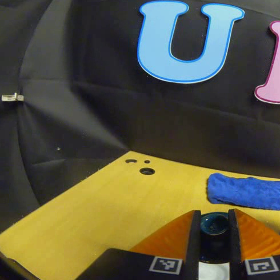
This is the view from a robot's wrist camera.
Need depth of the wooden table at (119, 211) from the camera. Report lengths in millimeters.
429 millimeters.
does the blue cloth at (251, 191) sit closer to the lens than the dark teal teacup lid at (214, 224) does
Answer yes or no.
No.
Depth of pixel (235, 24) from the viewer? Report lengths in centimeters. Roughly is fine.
38 centimeters.
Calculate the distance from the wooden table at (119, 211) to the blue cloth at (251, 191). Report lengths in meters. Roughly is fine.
0.40 meters.
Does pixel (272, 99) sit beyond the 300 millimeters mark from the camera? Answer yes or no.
Yes.
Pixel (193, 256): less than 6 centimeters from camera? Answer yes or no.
No.
